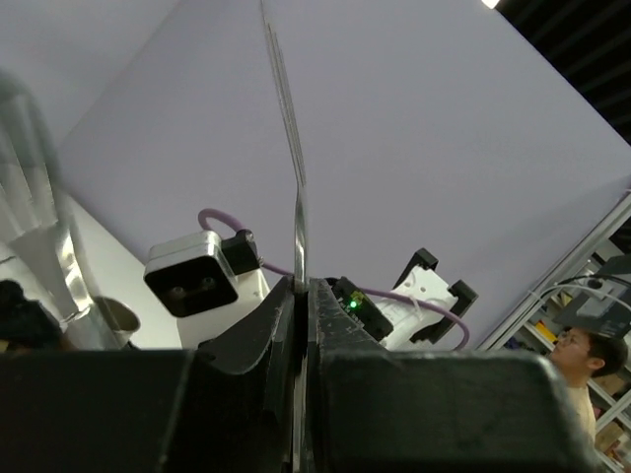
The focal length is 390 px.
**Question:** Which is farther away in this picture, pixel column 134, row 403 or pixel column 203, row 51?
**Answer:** Pixel column 203, row 51.

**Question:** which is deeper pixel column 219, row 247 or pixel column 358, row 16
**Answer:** Pixel column 358, row 16.

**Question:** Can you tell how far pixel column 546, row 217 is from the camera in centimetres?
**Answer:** Roughly 84.9 cm.

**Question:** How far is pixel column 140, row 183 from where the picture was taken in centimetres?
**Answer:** Roughly 88.8 cm.

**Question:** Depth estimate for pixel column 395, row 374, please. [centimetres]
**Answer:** Roughly 3.2 cm.

